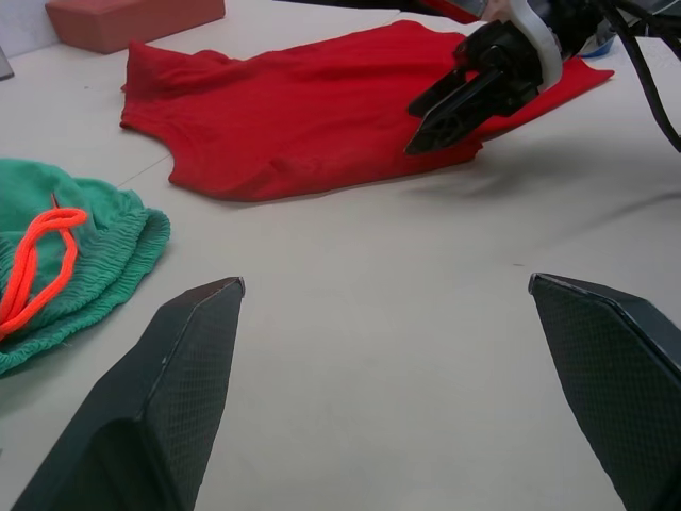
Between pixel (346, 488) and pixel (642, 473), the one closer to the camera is pixel (642, 473).
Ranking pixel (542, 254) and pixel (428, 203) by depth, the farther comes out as pixel (428, 203).
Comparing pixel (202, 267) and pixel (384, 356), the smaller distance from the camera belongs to pixel (384, 356).
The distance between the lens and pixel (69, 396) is nineteen centimetres.
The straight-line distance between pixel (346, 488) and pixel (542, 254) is seventeen centimetres.
